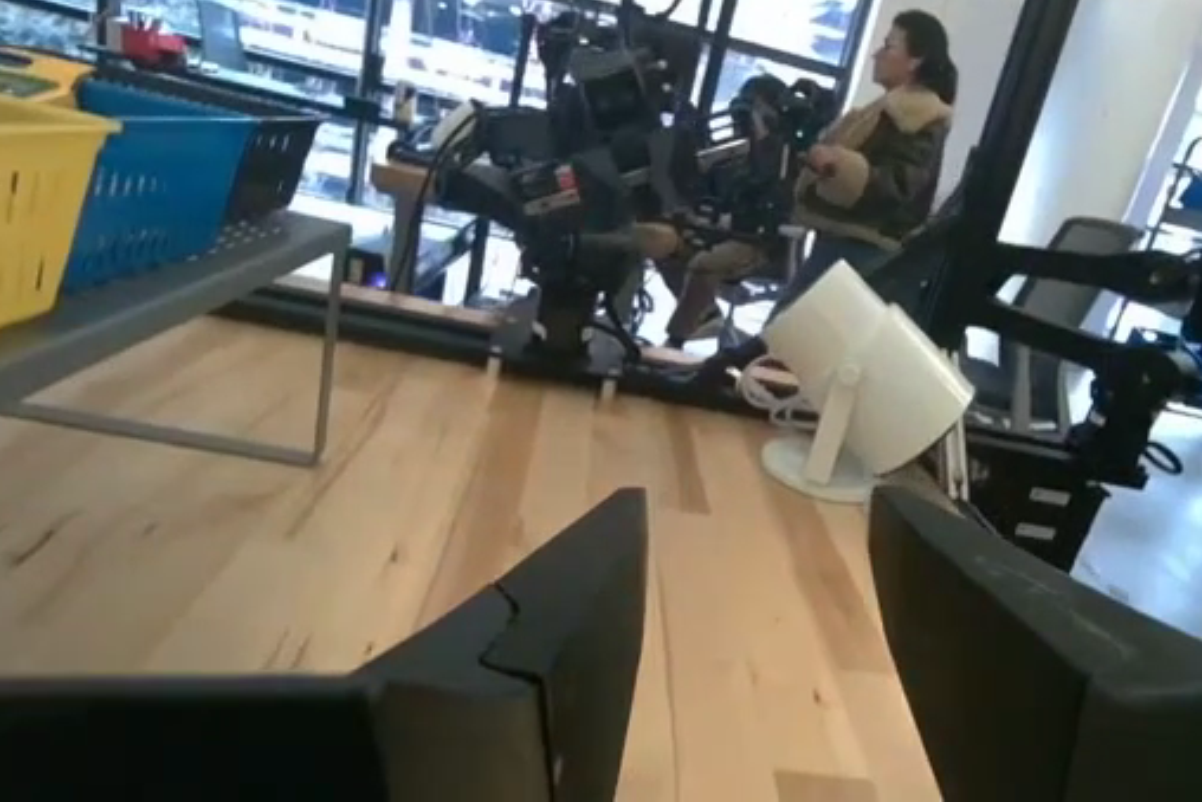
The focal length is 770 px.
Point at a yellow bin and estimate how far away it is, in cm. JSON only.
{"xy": [17, 147], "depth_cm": 18.2}
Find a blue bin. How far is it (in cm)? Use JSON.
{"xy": [169, 162], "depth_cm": 26.7}
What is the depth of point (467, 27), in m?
3.570
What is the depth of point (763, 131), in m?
0.567
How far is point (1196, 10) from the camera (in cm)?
392.3
